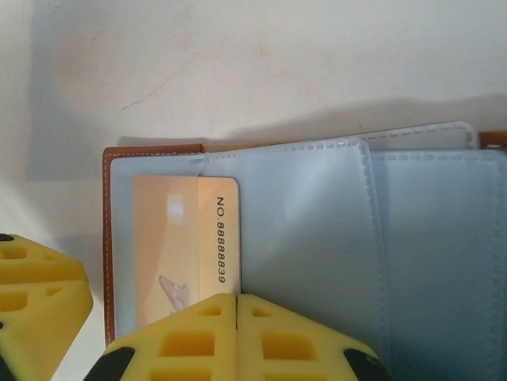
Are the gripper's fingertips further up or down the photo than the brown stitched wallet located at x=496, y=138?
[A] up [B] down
B
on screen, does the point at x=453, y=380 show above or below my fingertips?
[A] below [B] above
A
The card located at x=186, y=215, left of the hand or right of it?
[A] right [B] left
B
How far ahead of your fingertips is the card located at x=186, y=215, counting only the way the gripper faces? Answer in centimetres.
2.3cm
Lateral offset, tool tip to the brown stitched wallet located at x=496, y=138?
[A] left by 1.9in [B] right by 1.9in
B
